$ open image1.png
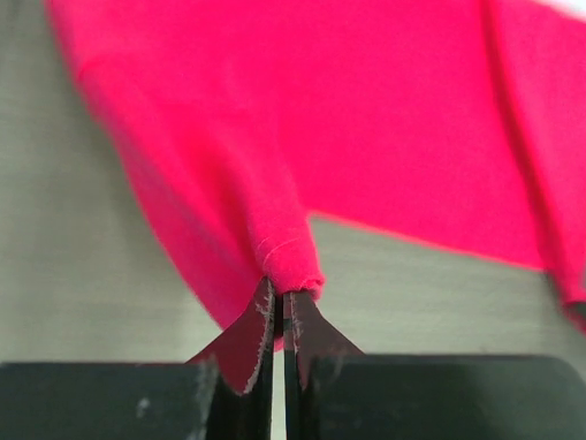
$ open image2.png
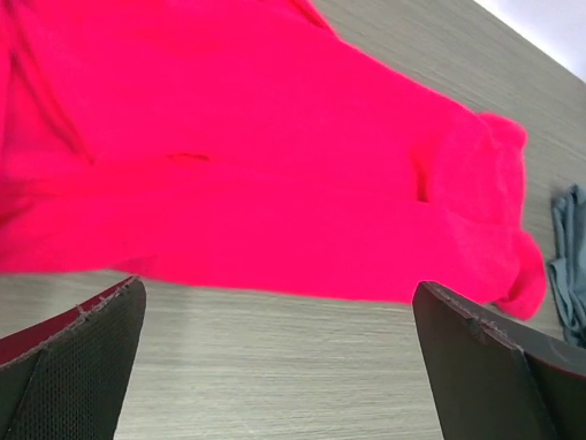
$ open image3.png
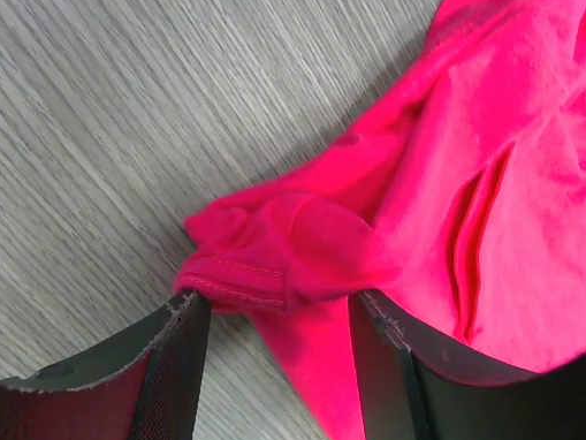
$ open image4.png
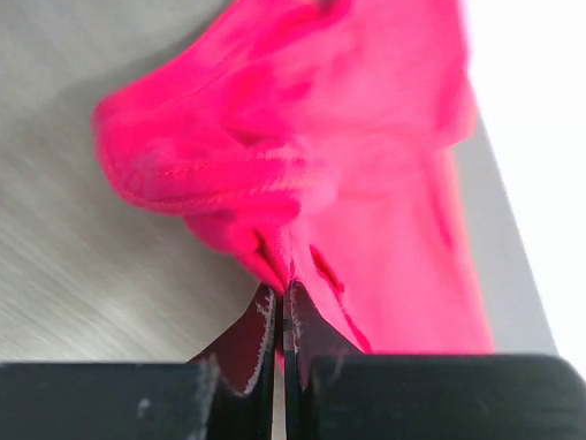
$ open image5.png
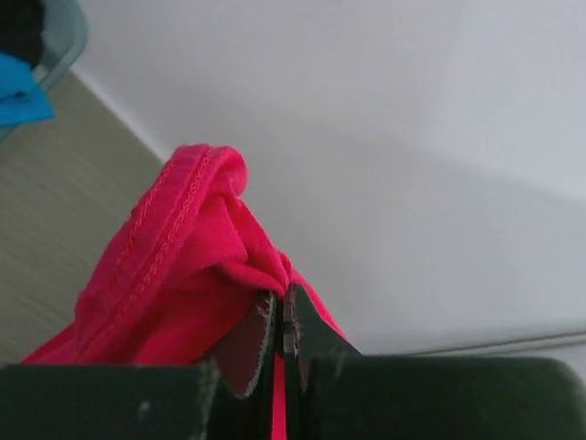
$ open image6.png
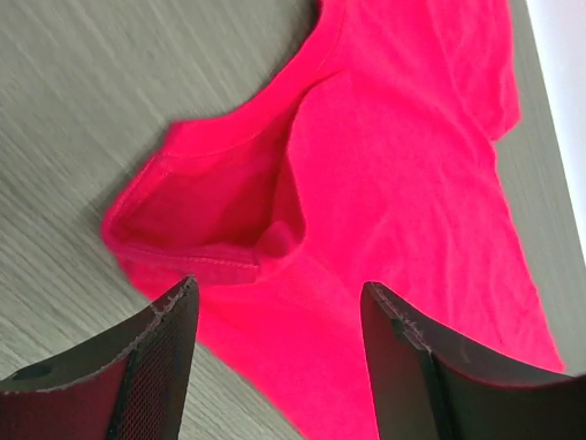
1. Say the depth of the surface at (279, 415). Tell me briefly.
I'd say 28 cm.
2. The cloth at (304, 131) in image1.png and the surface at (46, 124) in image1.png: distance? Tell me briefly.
I get 18 cm.
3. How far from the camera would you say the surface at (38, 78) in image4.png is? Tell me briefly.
It's about 20 cm away.
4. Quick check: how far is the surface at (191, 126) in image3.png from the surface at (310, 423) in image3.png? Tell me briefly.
12 cm
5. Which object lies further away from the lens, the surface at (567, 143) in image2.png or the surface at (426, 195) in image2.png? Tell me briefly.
The surface at (567, 143) in image2.png.
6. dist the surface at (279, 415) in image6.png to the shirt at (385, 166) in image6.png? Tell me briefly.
It's about 19 cm.
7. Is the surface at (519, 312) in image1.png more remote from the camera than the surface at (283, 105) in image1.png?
yes
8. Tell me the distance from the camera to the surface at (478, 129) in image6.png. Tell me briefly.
About 42 cm.
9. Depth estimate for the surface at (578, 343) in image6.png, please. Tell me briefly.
I'd estimate 70 cm.
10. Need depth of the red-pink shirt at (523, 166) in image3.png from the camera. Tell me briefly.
I'd say 22 cm.
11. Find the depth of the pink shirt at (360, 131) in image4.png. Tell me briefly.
Roughly 33 cm.
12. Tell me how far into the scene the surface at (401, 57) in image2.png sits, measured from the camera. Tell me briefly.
Roughly 48 cm from the viewpoint.
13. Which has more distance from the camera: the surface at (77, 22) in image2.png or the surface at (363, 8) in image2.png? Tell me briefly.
That's the surface at (363, 8) in image2.png.
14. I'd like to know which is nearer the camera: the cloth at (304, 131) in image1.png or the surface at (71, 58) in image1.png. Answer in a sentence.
The surface at (71, 58) in image1.png is closer to the camera.
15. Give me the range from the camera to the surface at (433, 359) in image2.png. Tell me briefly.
13 cm or so.
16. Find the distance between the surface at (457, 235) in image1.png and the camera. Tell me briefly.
The surface at (457, 235) in image1.png sits about 39 cm away.
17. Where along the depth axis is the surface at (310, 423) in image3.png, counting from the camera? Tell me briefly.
Depth: 17 cm.
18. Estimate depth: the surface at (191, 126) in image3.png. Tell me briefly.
15 cm or so.
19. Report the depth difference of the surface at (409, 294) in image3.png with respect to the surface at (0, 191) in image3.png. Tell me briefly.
It's 6 cm farther away.
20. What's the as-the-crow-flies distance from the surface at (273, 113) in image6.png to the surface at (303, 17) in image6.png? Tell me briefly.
7 cm
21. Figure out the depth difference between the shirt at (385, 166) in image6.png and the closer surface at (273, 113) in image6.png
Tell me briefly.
Approximately 7 cm.
